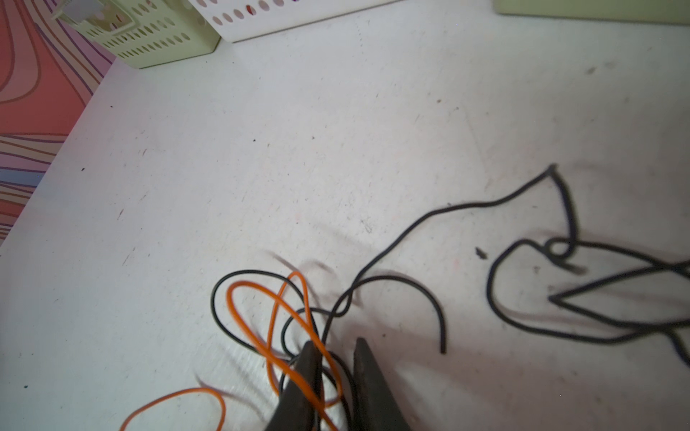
the spot at pixel (230,59) camera distance: 23 cm
which nearer the spot at pixel (63,125) or the spot at pixel (559,224): the spot at pixel (559,224)
d(the spot at pixel (63,125), the spot at pixel (427,16)): 64 cm
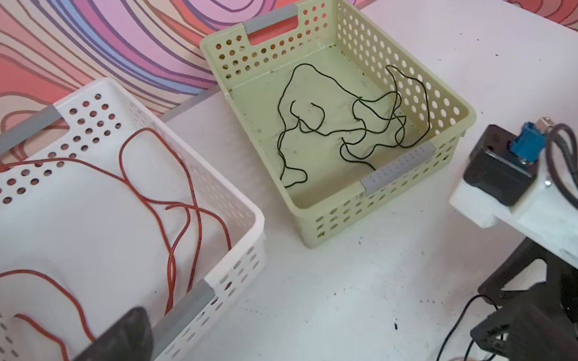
the spot at pixel (343,28) camera distance: 52 cm
d(the spot at pixel (343,28), the spot at pixel (259,238)): 33 cm
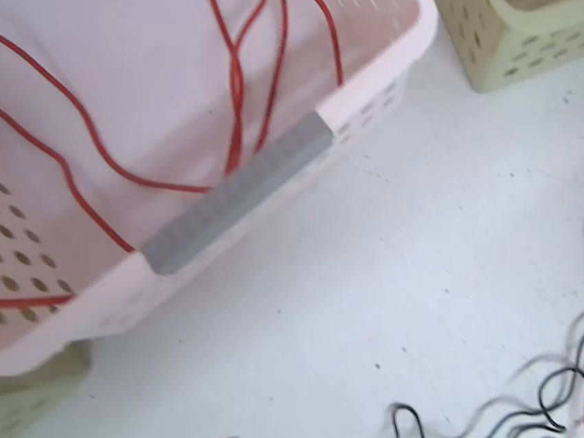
the spot at pixel (484,230) camera distance: 23 cm
d(the spot at pixel (418,417), the spot at pixel (363,229)): 9 cm
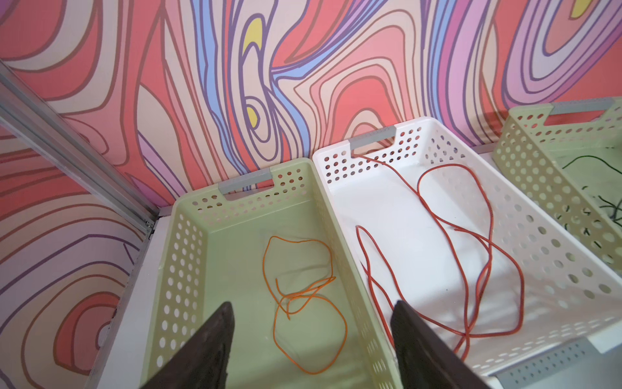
the spot at pixel (473,108) camera distance: 39 cm
d(the spot at pixel (90,144), the spot at pixel (416,123)): 52 cm
